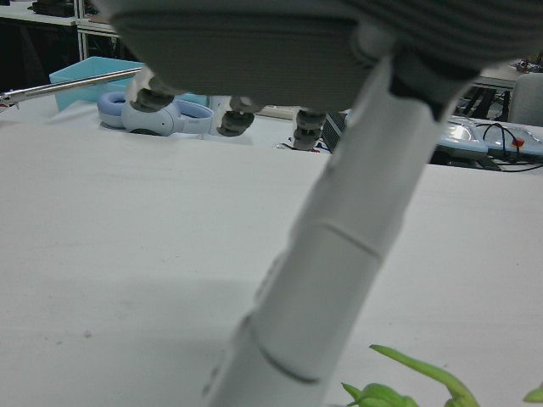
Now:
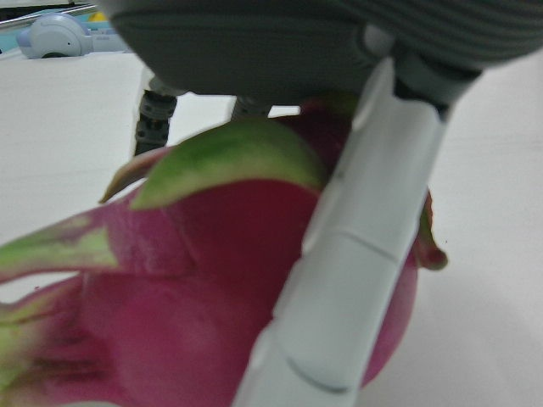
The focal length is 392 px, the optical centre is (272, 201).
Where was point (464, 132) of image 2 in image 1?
out of view
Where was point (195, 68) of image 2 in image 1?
on the gripper
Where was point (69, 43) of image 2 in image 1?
[163, 123]
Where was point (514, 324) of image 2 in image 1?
out of view
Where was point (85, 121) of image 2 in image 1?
[239, 240]
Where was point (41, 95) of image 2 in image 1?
[166, 191]
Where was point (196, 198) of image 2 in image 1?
out of view
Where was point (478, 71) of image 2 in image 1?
on the gripper
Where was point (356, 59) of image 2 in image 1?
on the gripper
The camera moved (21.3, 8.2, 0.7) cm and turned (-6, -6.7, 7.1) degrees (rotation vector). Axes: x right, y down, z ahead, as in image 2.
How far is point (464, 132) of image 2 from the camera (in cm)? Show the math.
Match in image 1: out of view, so can't triangulate
Depth by eye ≈ 34.5 cm
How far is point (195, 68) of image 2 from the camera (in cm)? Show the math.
Match in image 1: it moves with the camera, so can't triangulate
Depth by eye ≈ 9.1 cm
